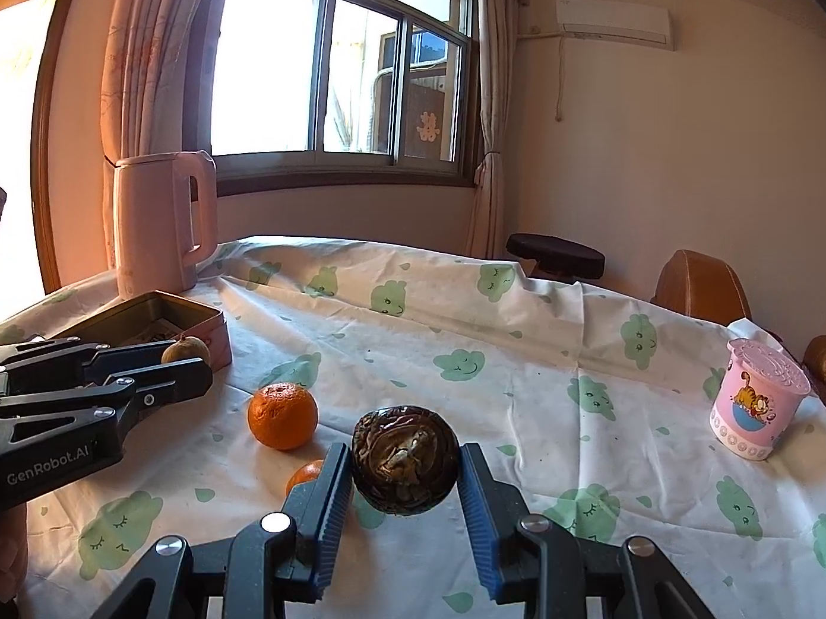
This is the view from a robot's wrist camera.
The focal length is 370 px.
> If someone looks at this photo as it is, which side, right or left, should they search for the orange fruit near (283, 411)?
left
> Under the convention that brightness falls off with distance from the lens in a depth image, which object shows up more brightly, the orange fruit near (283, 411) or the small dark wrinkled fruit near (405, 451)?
the small dark wrinkled fruit
